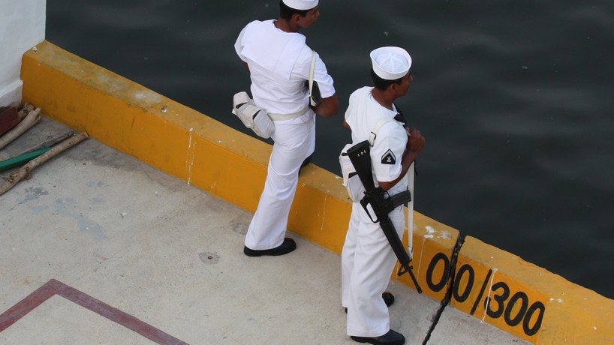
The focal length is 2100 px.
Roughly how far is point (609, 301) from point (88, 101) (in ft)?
14.3

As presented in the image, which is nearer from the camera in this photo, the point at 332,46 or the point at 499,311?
the point at 499,311

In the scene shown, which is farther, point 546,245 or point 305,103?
point 546,245

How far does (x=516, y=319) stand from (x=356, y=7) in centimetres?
1085

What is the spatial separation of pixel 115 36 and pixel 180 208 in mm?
8331

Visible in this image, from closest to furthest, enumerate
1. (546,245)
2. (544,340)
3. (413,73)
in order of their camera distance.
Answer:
1. (544,340)
2. (546,245)
3. (413,73)

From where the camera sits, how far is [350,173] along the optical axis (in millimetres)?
11570

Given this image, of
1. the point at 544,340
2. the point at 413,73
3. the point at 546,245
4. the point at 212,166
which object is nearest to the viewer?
the point at 544,340

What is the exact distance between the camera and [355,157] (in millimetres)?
11304

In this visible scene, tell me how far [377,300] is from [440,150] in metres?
7.92

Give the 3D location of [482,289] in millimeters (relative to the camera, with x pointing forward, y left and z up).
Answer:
(12701, -1056, -703)

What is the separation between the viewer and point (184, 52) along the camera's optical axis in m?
21.9

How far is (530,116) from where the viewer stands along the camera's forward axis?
810 inches

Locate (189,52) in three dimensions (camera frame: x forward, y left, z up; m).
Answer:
(21.86, 1.22, 1.25)

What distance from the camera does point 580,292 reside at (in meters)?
12.3

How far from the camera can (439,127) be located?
20.4 m

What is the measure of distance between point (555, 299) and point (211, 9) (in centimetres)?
1134

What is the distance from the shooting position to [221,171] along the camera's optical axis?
14.1m

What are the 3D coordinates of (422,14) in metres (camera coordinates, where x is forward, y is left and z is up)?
(22.96, -1.26, 1.72)

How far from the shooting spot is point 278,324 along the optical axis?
12.4 metres

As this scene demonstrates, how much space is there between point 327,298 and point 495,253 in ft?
3.49

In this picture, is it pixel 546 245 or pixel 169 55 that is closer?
pixel 546 245

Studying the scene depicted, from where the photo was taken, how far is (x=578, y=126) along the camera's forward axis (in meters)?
20.4
